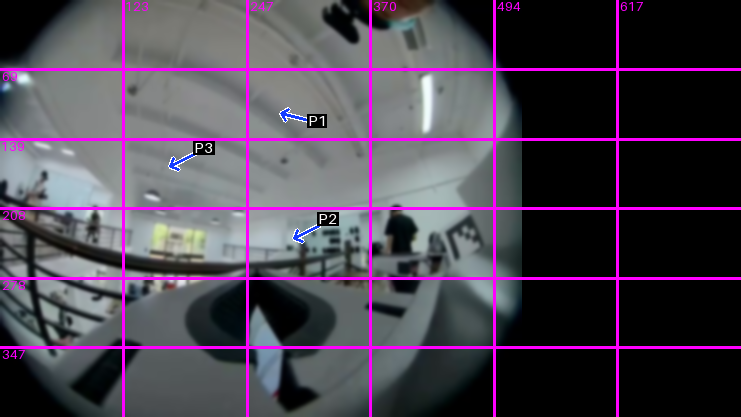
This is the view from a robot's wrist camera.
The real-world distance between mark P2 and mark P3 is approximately 6.5 metres.
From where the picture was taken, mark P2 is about 6.1 metres away.
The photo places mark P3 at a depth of 4.0 metres.
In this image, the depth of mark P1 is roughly 2.3 metres.
